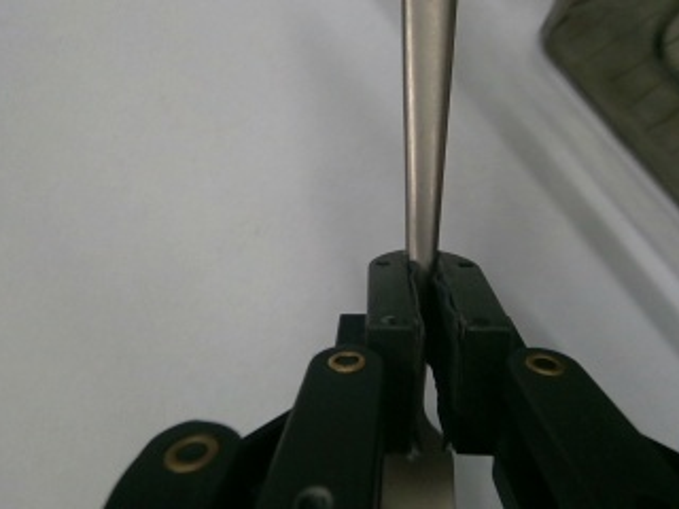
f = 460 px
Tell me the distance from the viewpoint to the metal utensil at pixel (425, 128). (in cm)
about 8.2 cm
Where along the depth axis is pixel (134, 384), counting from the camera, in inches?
about 5.4 in
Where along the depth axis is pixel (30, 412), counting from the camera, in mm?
about 137 mm
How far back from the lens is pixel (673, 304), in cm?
about 12.8 cm
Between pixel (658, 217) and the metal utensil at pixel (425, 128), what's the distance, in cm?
about 10.0 cm
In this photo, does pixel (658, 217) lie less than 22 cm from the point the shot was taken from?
yes
